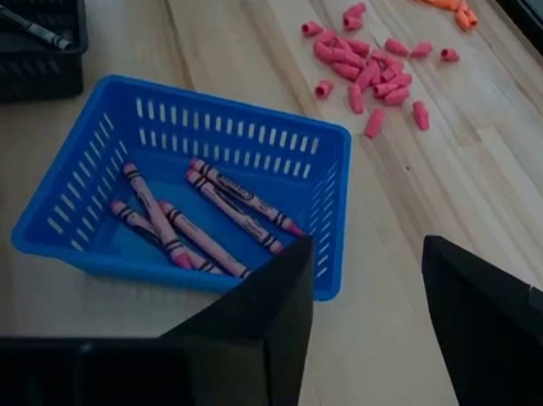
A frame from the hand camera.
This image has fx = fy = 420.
Image vertical correction to aim the fingers at the red crayon at [188, 259]: Down.
the red crayon at [188, 259] horizontal side vs hand: Left.
axial distance tip to the red crayon at [188, 259]: 11 centimetres.
